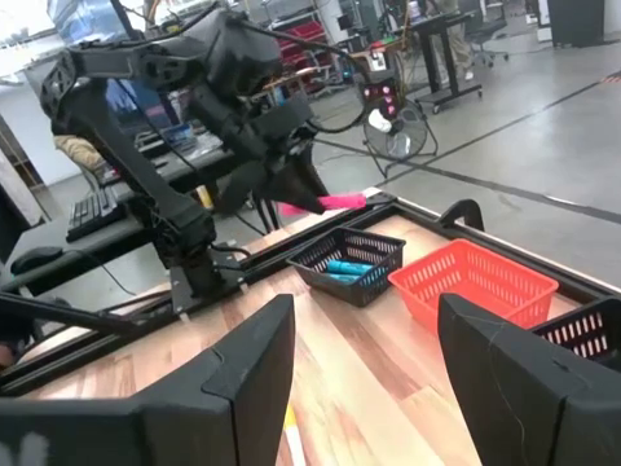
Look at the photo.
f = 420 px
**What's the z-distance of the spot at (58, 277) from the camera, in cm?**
The camera is 99.0cm from the spot at (58, 277).

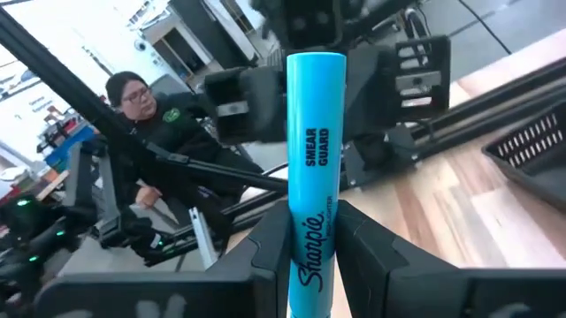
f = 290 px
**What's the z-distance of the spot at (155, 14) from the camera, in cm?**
The camera is 376.3cm from the spot at (155, 14).

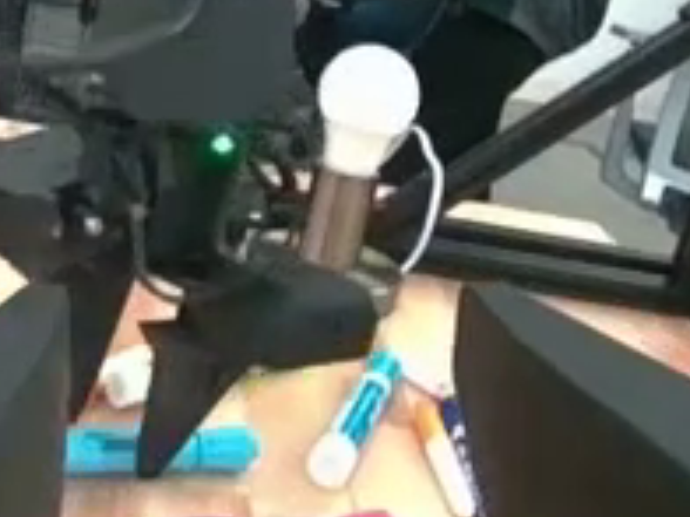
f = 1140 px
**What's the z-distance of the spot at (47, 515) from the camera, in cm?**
The camera is 9.3cm from the spot at (47, 515).

